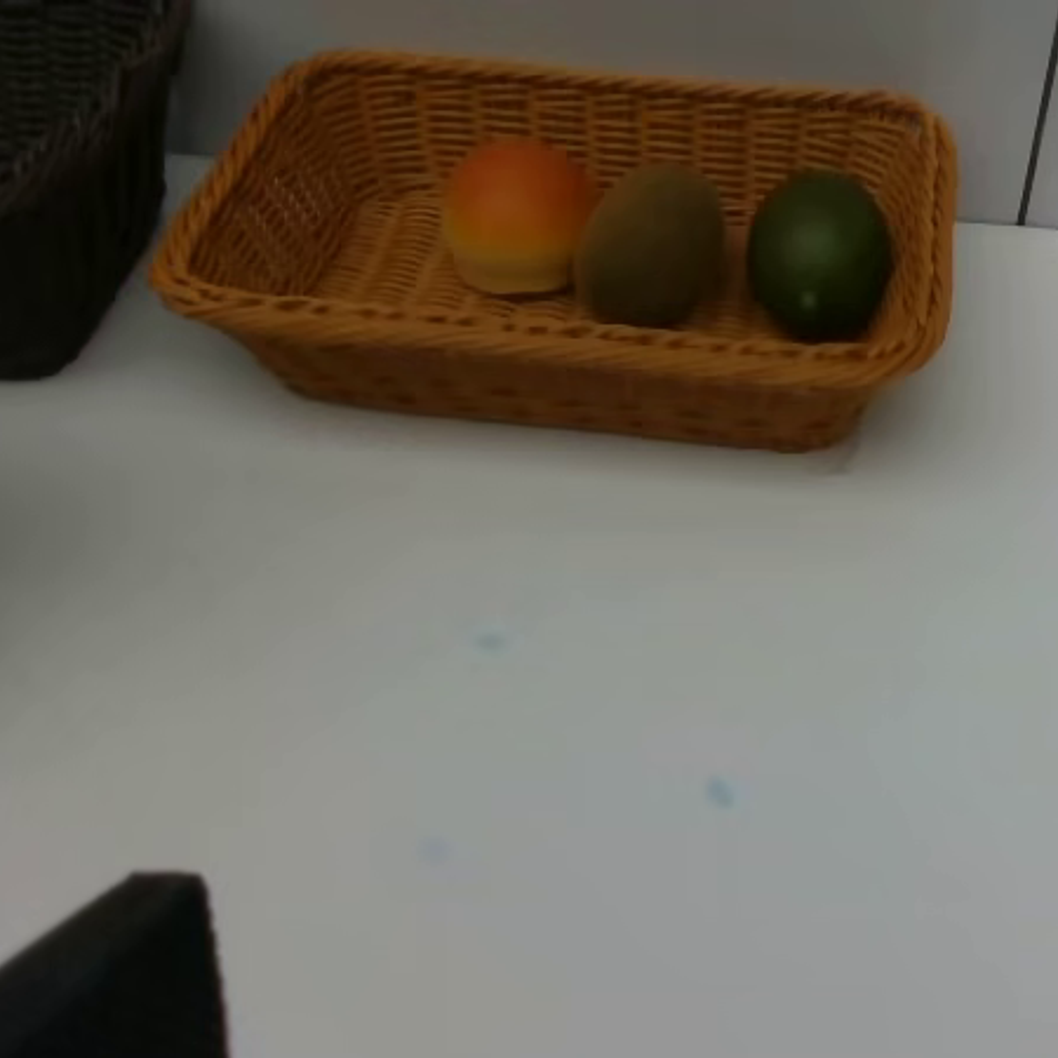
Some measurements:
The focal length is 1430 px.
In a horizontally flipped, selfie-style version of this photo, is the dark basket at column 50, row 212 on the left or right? right
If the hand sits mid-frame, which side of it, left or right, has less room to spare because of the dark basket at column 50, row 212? left
